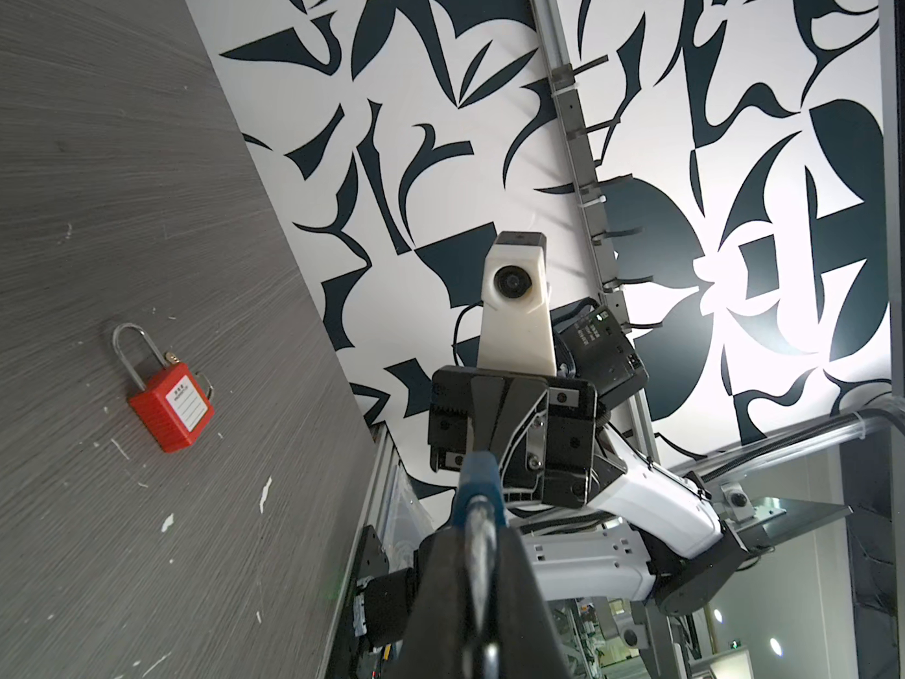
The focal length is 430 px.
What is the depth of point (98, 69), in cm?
35.2
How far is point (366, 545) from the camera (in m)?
0.542
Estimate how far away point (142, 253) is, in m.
0.341
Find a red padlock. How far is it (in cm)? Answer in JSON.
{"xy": [171, 405], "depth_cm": 29.7}
